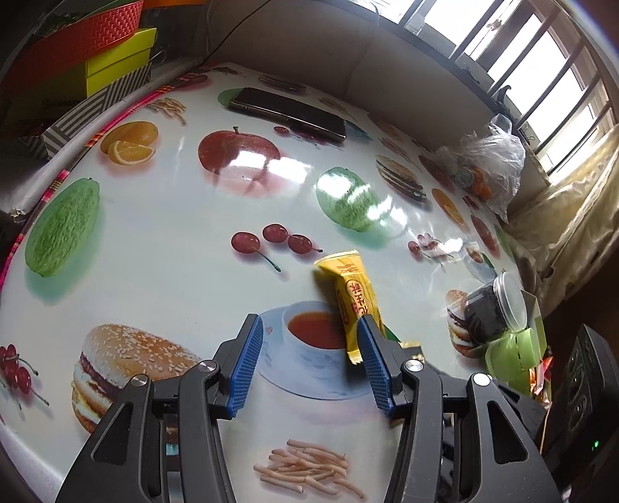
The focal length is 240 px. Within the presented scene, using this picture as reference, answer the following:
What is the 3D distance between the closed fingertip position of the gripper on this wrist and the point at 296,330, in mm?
21

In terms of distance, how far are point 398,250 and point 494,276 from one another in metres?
0.235

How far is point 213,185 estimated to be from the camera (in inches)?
7.01

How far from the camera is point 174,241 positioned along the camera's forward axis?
0.143m

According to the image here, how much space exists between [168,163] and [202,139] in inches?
1.97

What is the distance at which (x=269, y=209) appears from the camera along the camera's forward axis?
188 mm

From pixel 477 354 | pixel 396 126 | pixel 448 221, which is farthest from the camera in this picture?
pixel 396 126

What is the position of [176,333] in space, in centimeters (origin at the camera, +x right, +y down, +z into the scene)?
(-7.5, 4.2, 11.8)

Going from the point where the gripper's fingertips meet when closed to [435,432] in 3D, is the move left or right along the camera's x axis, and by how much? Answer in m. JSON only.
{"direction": "right", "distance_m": 0.035}

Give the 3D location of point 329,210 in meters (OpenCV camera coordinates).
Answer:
(0.020, -0.045, 0.214)

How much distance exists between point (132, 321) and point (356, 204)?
0.220 meters

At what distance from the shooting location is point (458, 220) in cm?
33.1

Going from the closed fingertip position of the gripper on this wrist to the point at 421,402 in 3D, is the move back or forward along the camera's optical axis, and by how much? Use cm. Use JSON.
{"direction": "back", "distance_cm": 7.3}

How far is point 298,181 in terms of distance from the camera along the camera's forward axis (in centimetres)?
21.8

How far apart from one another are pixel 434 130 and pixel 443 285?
0.439 meters

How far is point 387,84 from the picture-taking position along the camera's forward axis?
39.0 cm

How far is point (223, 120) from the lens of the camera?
0.747 ft

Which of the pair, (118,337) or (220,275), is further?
(220,275)

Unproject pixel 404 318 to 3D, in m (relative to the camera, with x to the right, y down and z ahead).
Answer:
(0.082, 0.049, 0.187)

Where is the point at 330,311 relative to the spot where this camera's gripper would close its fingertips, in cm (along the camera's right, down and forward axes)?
(1.7, 0.1, 3.4)

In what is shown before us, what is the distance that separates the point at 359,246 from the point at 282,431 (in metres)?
0.159

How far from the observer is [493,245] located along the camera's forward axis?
365 millimetres

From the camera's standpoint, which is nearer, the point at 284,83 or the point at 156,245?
the point at 156,245

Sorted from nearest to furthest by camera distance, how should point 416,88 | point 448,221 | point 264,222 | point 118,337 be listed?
1. point 118,337
2. point 264,222
3. point 448,221
4. point 416,88

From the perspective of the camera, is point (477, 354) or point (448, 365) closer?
point (448, 365)

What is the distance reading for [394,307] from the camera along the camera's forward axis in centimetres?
18.9

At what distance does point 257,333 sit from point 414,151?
0.458 m
